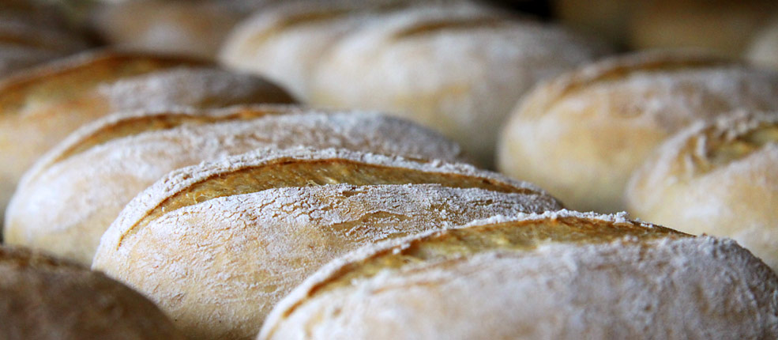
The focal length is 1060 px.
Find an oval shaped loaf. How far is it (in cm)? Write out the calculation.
Pixel: (175, 144)
Opposite edges: (11, 201), (453, 144)
Span in pixels = √((453 - 11)² + (201 - 144)²) = 446 px
Real span ≈ 23.0 cm
Depth = focal length · real span / span in pixels = 1060 · 23.0 / 446 = 54.7 cm
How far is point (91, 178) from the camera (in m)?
0.527
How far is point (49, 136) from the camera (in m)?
0.650
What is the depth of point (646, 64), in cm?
70.9
